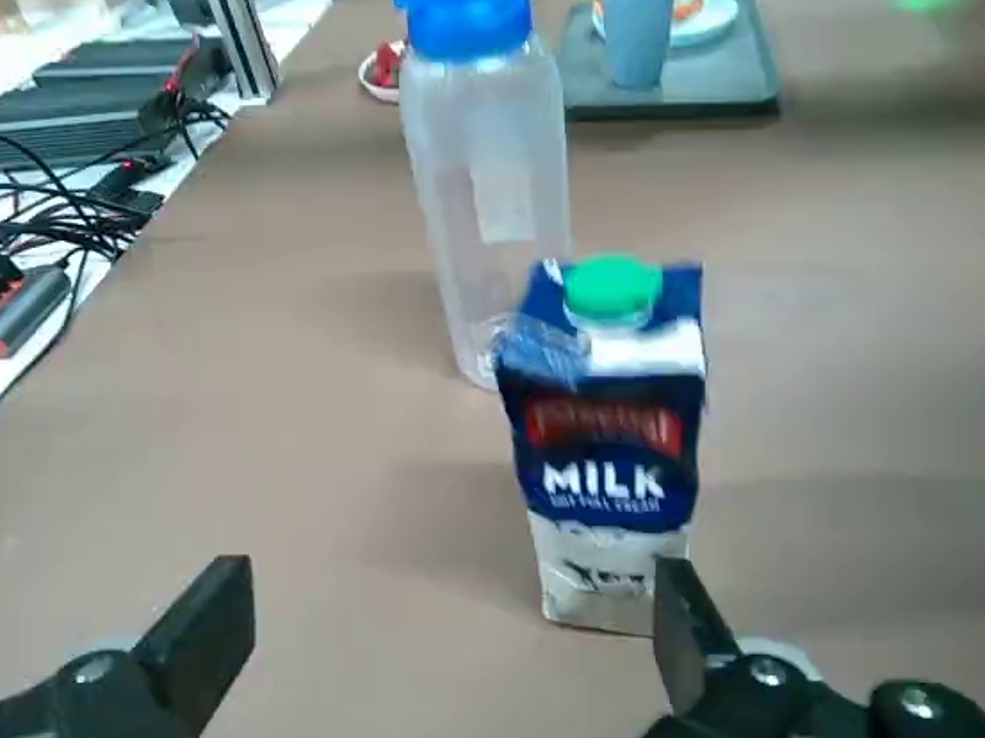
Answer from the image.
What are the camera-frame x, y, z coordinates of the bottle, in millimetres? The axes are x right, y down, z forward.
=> (-4, -85, 382)
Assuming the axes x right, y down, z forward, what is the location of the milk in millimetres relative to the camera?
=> (43, 43, 262)
